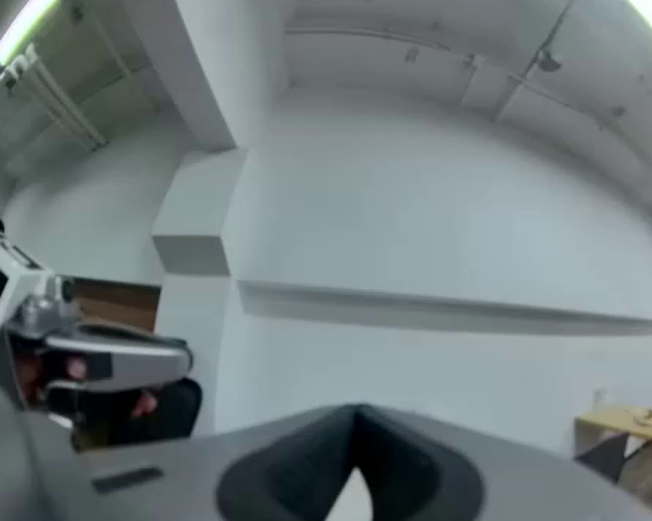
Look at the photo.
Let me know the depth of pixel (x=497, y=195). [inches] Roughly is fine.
45 inches
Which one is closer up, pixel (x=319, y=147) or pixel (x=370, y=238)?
pixel (x=370, y=238)
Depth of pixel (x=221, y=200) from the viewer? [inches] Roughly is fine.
40 inches
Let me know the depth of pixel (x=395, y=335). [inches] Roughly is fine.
41 inches
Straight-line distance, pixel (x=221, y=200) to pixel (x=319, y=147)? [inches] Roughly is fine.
27 inches
